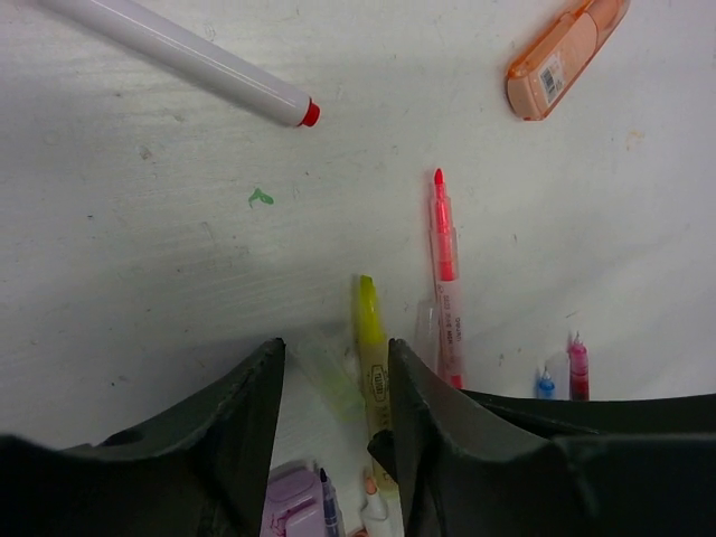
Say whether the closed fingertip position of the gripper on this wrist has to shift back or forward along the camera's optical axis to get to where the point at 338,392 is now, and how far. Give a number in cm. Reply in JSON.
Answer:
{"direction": "forward", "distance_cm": 2.4}

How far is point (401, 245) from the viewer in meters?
0.171

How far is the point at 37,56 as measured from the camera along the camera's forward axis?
9.7 centimetres

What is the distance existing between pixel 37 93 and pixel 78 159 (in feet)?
0.052

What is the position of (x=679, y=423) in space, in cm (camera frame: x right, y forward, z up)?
(9.5, 13.1, -4.6)

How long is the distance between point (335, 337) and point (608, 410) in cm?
9.7

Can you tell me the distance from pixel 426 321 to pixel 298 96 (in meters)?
0.107

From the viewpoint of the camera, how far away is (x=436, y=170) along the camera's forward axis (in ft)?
0.547

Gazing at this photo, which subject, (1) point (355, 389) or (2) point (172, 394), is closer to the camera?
(2) point (172, 394)

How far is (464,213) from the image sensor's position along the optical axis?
187 mm

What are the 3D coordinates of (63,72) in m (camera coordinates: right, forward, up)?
(-0.070, 0.100, 0.046)

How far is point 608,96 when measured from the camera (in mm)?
225

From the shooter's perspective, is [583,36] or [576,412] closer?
[576,412]

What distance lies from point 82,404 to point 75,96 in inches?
3.20

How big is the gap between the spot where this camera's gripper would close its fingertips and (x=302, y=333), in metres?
0.016

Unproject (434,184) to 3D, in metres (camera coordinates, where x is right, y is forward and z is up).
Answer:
(0.027, 0.172, 0.035)

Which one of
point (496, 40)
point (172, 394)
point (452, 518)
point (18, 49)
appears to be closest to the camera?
point (452, 518)

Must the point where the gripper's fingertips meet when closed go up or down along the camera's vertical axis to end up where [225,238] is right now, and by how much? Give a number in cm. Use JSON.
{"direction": "up", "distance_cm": 3.4}

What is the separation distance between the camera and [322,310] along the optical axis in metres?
0.158

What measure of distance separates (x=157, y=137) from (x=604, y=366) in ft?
1.020

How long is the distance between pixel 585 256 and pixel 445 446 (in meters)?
0.223

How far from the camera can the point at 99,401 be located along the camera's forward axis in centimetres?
12.3

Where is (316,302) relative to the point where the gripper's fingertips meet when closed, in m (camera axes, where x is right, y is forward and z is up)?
(-0.009, 0.007, 0.013)

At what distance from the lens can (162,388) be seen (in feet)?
0.434

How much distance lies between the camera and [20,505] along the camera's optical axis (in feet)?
0.110

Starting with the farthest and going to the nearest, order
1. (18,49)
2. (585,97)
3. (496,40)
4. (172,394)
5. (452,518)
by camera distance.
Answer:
(585,97) → (496,40) → (172,394) → (18,49) → (452,518)

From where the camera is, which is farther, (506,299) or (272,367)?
(506,299)
